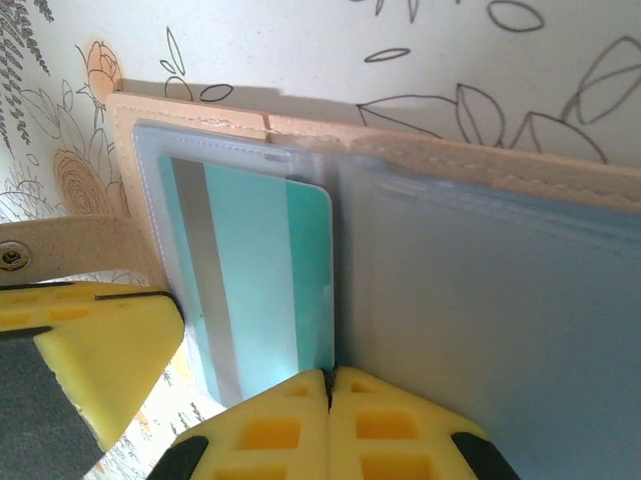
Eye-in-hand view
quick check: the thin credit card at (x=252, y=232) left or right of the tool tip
The answer is left.
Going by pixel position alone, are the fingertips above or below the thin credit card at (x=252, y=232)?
In the 2D image, the fingertips are below the thin credit card at (x=252, y=232).
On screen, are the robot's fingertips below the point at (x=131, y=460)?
No.
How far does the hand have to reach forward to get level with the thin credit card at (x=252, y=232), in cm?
That'd be 1.3 centimetres.
